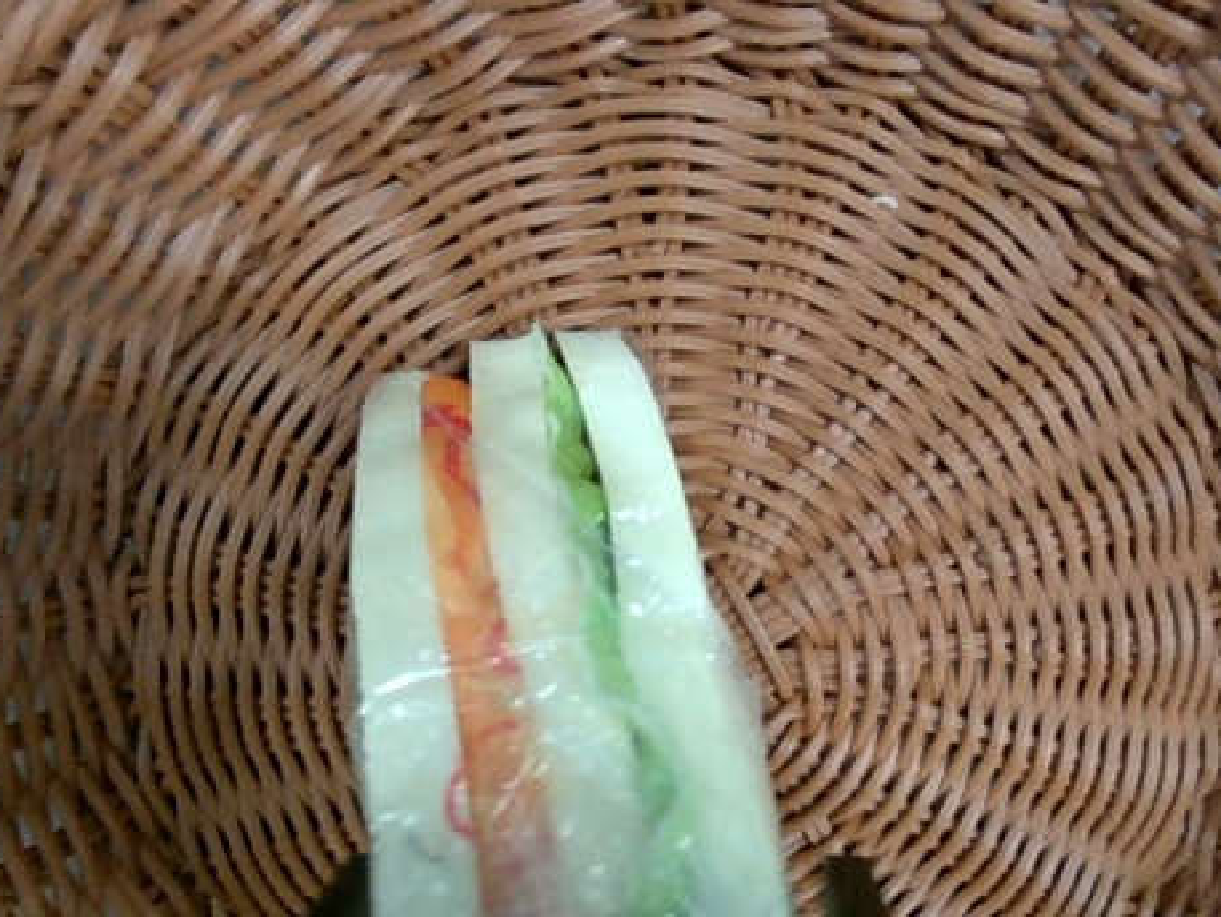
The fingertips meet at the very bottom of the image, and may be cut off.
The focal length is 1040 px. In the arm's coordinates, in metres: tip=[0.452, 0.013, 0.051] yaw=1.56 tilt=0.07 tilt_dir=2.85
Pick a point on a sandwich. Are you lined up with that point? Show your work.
Sandwich: pixel (566, 798)
Where the gripper would land: (615, 899)
Error right in the picture ≈ -0.004 m
Error up in the picture ≈ 0.027 m
Picture right, in the arm's axes = (cos(yaw), sin(yaw)) = (cos(1.56), sin(1.56)) = (0.011, 1.000)
Picture up, in the arm's axes = (-sin(yaw), cos(yaw)) = (-1.000, 0.011)
Move = error right * picture right + error up * picture up = -0.004 * (0.011, 1.000) + 0.027 * (-1.000, 0.011) = (-0.027, -0.004) m
Goal = tip + move = (0.452, 0.013) + (-0.027, -0.004) = (0.425, 0.009) m
Distance to move = sqrt((-0.027)^2 + (-0.004)^2) = 0.027 m
Lined up (within 0.02 m)? 0.027 >= 0.02, so no
